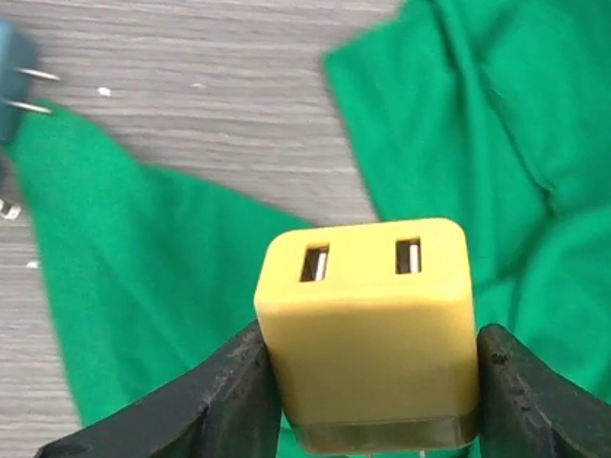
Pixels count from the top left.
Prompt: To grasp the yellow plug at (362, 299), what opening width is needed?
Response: I'd say 39 millimetres.

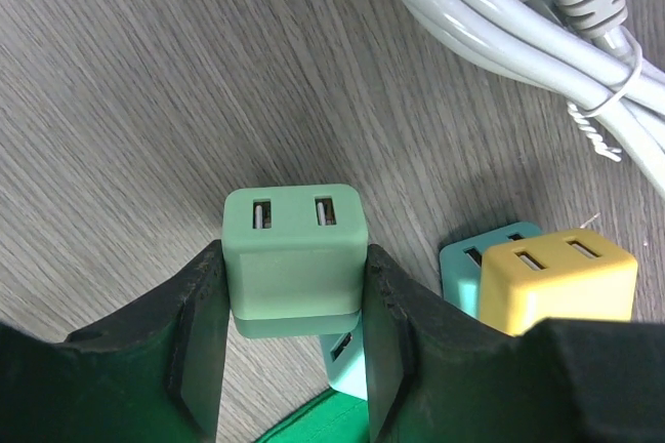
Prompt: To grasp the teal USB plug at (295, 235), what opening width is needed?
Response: I'd say 38 millimetres.

